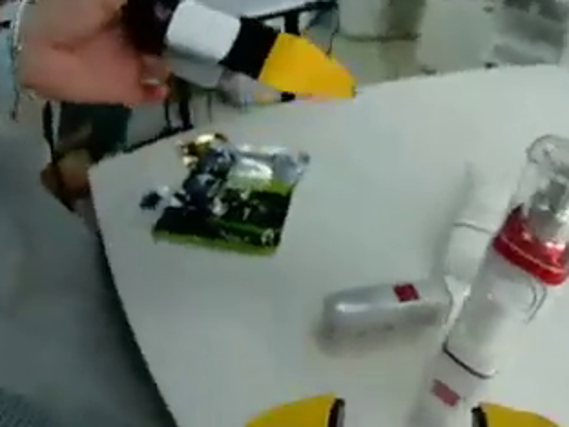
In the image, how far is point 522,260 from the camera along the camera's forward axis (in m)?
0.130

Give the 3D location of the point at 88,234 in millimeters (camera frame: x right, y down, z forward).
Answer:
(-191, 17, 335)

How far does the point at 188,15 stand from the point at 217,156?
274mm

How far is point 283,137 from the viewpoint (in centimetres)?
46.3

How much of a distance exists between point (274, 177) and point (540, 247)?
0.959 feet

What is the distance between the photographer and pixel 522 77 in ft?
2.355

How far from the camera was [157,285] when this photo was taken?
0.293 meters

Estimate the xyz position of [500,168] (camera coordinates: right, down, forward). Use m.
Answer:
(0.256, -0.057, 0.410)

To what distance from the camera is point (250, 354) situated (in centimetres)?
24.4

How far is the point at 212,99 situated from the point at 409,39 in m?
2.507

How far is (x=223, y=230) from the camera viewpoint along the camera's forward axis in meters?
0.335

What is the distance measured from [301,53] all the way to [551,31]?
196.4cm

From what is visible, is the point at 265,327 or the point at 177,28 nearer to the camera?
the point at 177,28

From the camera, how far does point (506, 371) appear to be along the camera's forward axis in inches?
8.45

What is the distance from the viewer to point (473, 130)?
0.486m

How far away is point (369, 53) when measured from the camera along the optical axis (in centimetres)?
323.7

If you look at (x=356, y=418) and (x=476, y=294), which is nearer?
(x=476, y=294)

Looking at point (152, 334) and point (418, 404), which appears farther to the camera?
point (152, 334)

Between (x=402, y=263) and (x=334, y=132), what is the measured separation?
8.93 inches

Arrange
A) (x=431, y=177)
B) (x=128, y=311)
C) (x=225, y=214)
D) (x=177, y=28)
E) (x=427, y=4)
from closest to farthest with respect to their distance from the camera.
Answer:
1. (x=177, y=28)
2. (x=128, y=311)
3. (x=225, y=214)
4. (x=431, y=177)
5. (x=427, y=4)

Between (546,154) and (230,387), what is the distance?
217 mm

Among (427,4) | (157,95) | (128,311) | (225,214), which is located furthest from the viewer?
(427,4)

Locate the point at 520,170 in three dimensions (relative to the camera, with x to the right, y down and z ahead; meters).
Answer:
(0.285, -0.056, 0.407)
